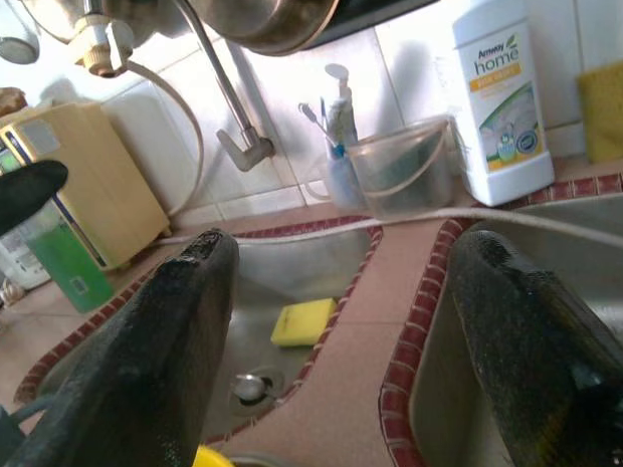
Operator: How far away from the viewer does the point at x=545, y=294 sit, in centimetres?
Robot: 7 cm
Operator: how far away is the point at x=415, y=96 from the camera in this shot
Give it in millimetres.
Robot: 492 mm
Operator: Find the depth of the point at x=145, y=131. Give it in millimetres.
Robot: 728 mm
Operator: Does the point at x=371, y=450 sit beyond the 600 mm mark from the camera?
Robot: No
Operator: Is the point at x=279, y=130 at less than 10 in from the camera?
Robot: No
